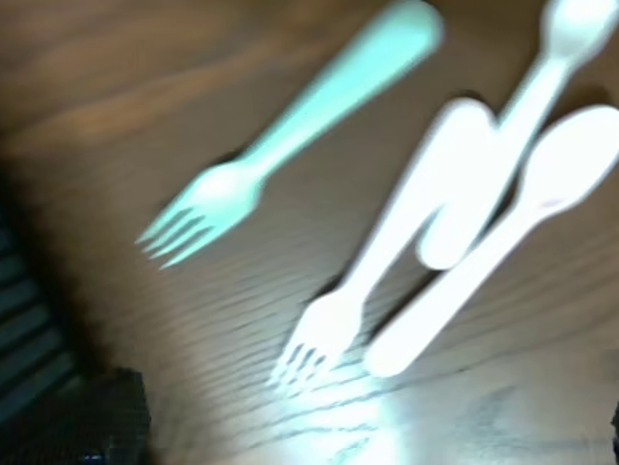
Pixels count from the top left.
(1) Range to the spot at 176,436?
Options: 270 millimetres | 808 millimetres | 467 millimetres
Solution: 270 millimetres
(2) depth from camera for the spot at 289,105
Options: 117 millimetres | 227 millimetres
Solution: 227 millimetres
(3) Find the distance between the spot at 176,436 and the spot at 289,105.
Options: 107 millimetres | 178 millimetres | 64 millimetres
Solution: 178 millimetres
